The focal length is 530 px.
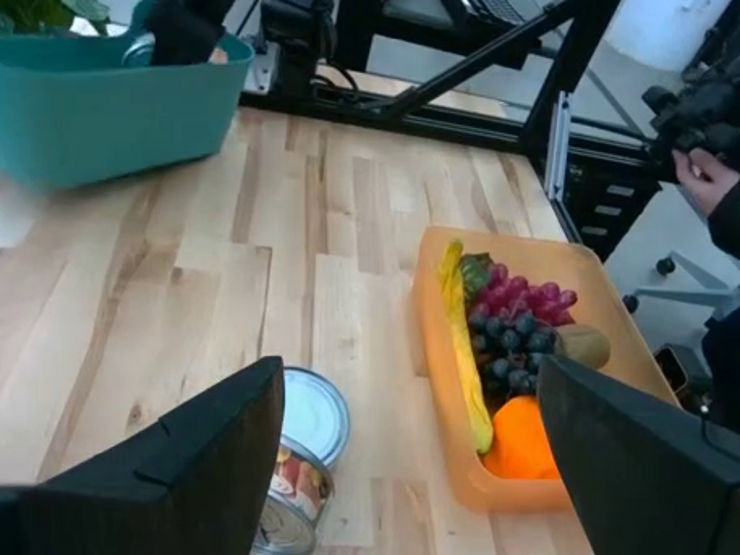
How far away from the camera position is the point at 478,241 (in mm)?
513

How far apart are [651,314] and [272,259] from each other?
199.1cm

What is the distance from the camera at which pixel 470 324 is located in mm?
474

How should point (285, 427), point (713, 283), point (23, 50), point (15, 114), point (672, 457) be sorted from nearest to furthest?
1. point (672, 457)
2. point (285, 427)
3. point (15, 114)
4. point (23, 50)
5. point (713, 283)

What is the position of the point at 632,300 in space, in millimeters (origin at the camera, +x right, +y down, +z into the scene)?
(1013, 88, 2023)

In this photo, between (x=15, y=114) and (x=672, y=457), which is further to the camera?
(x=15, y=114)

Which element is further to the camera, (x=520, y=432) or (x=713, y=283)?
(x=713, y=283)

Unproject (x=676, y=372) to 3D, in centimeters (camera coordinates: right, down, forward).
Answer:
(27.5, 8.6, 46.9)

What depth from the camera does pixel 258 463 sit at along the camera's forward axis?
0.088 meters

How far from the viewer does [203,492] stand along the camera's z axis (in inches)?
2.60

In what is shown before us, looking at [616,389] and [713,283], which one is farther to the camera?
[713,283]

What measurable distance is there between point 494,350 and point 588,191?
1.665 ft

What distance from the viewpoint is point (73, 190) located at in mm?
525

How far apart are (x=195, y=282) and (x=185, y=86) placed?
19.2 centimetres

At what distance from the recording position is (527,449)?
368 millimetres

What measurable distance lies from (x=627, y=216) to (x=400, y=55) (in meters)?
0.516

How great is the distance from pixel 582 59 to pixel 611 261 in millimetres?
1710

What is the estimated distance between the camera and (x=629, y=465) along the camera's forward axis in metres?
0.076

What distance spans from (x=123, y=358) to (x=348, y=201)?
31.1 centimetres

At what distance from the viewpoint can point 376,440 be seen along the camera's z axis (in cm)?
40.5

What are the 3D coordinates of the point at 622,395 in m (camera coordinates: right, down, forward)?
(0.041, 0.019, 0.084)

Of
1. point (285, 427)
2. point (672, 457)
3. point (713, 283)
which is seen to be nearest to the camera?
point (672, 457)

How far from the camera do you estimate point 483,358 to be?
45.2 centimetres
